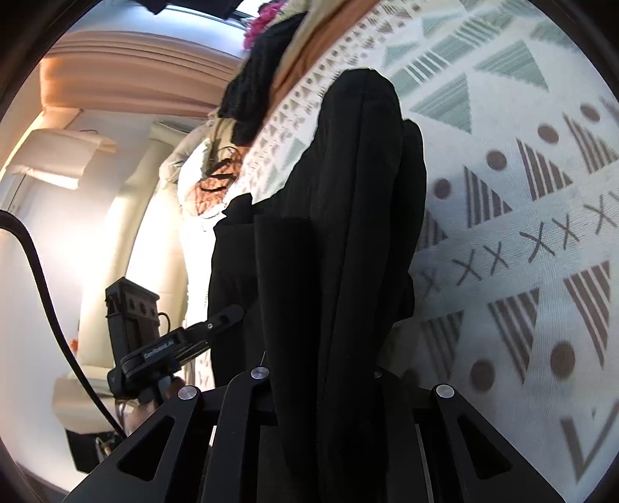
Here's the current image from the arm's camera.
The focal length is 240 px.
**Question:** Estimate depth: the spot at (245, 117).
(A) 582 millimetres
(B) 136 millimetres
(C) 359 millimetres
(D) 221 millimetres
**Answer:** A

**Question:** Tell me the distance from the viewpoint to the spot at (289, 396).
(A) 137 millimetres
(B) 64 millimetres
**Answer:** B

**Question:** How far back from the lens is the spot at (159, 171)?
(A) 1230 millimetres
(B) 588 millimetres
**Answer:** A

**Question:** ok so the spot at (492, 153) and the spot at (187, 297), which one is further away from the camera in this shot
(A) the spot at (492, 153)
(B) the spot at (187, 297)
**Answer:** B

**Question:** The spot at (159, 171) is how far from the spot at (492, 153)?
(A) 1672 millimetres
(B) 3572 millimetres
(C) 783 millimetres
**Answer:** A

**Question:** please estimate depth for the spot at (483, 97)
(A) 110 millimetres
(B) 62 millimetres
**Answer:** A

**Question:** From this vantage point, how far off is the spot at (163, 115)?
(A) 5340 millimetres
(B) 2506 millimetres
(C) 1176 millimetres
(D) 11379 millimetres
**Answer:** C

